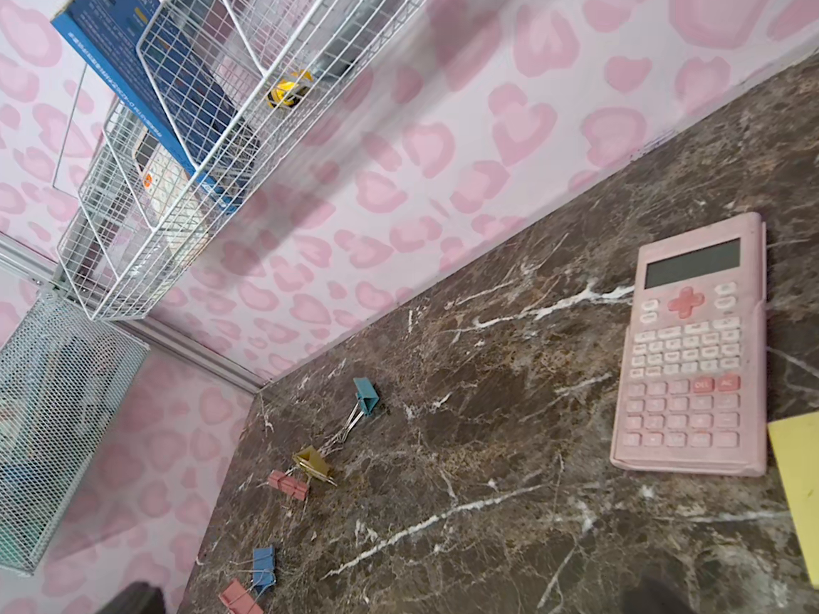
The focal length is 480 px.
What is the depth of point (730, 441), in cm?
25.8
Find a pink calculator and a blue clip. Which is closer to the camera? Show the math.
Pink calculator: at (692, 381), depth ≈ 28.9 cm
Blue clip: at (369, 396), depth ≈ 58.8 cm
Comparison: 28.9 < 58.8
Answer: pink calculator
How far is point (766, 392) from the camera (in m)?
0.270
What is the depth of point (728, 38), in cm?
38.8
